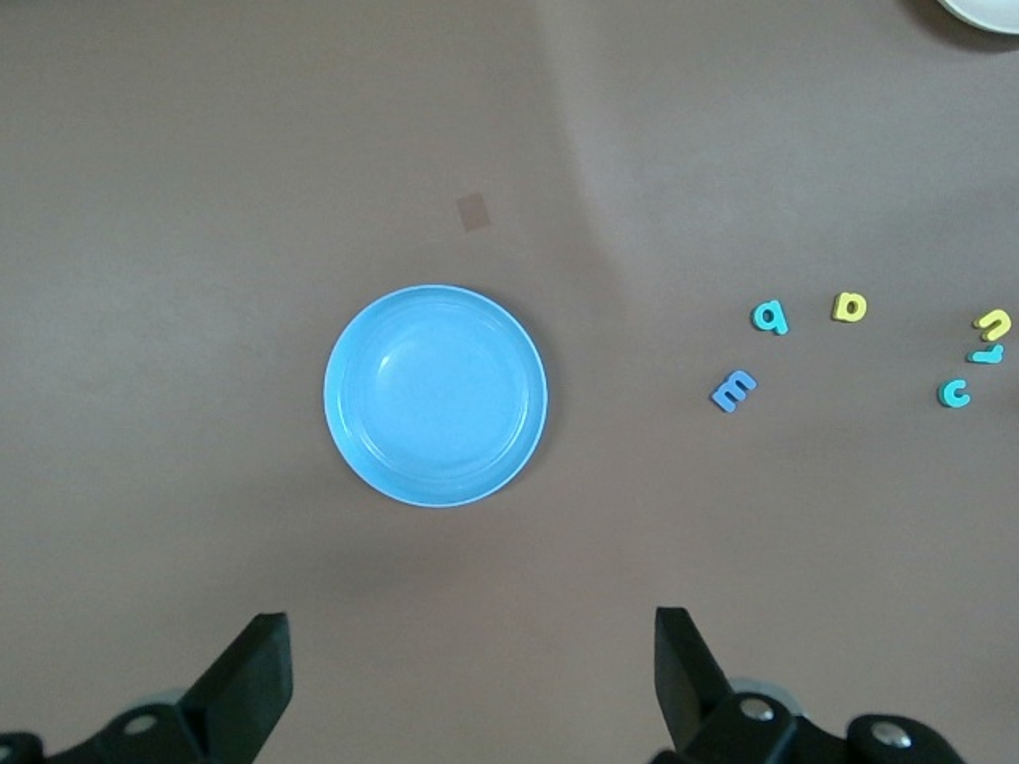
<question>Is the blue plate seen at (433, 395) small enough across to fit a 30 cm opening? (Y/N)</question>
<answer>Y</answer>
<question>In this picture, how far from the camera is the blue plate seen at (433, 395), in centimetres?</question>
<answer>~56.4 cm</answer>
